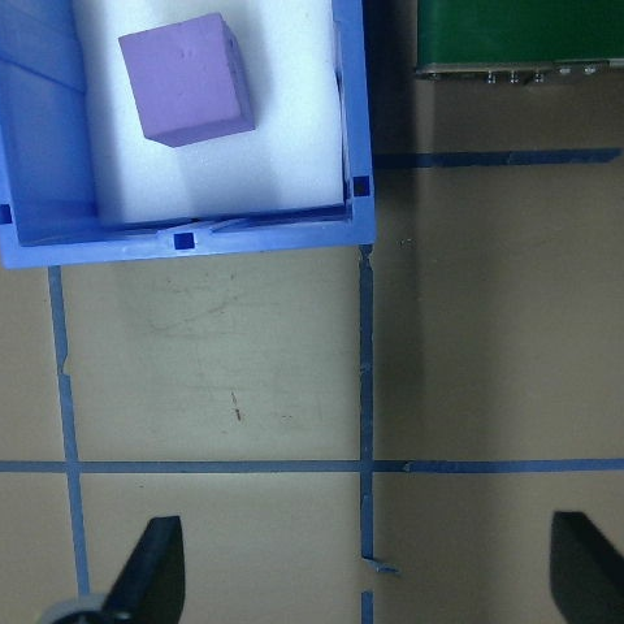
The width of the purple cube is 6.7 cm.
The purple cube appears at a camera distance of 35.7 cm.
